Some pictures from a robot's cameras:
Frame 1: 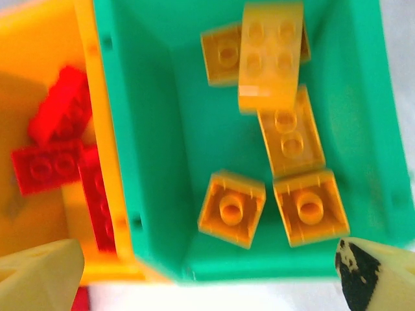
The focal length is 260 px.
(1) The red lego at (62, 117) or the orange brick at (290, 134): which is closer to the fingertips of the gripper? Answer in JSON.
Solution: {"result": "orange brick"}
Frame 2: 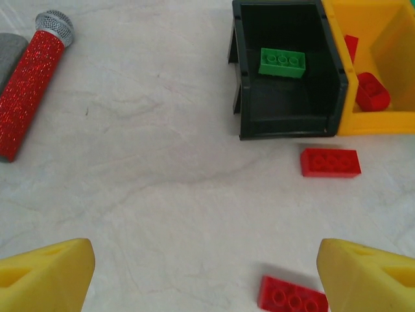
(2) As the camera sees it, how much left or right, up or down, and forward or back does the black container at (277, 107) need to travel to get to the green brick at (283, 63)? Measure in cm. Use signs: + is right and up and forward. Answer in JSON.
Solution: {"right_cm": 0.9, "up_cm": 6.2, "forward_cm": 0.1}
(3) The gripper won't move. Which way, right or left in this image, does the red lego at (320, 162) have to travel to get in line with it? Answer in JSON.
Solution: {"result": "left"}
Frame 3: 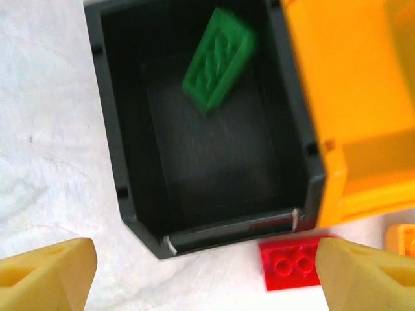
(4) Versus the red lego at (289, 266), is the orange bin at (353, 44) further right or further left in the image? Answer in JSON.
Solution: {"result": "right"}
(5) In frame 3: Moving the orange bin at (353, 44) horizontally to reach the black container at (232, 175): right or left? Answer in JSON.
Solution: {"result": "left"}
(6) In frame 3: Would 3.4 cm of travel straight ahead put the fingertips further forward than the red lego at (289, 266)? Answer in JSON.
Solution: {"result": false}
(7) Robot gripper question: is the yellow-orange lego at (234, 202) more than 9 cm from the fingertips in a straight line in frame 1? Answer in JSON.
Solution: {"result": false}
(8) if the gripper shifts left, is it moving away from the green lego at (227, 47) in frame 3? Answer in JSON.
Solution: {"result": true}
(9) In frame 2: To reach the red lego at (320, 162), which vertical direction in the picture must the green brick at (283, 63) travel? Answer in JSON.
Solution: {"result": "down"}
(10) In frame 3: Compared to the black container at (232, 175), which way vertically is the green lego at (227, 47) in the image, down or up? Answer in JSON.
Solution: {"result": "up"}
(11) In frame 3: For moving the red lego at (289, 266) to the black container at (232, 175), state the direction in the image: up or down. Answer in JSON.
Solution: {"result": "up"}
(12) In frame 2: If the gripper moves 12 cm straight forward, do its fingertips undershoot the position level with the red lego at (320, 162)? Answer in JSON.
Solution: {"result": true}
